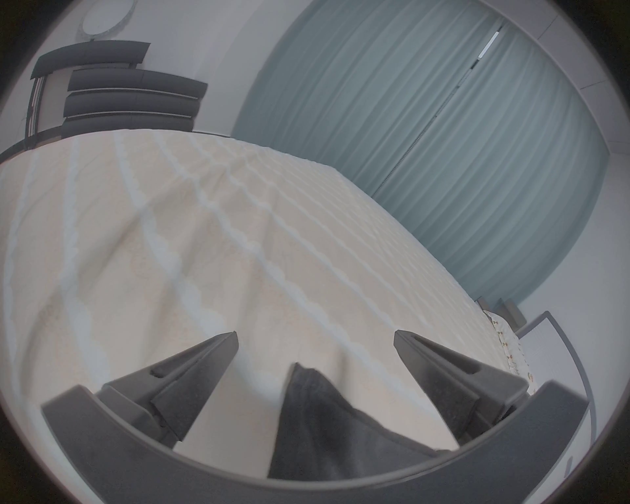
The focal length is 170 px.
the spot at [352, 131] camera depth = 1059 millimetres.
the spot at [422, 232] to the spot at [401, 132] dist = 728 millimetres.
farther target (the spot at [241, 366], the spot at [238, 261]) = The spot at [238, 261].
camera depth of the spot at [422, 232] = 1126 millimetres.
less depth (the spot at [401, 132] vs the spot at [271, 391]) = The spot at [271, 391].
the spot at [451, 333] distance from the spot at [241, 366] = 409 millimetres.
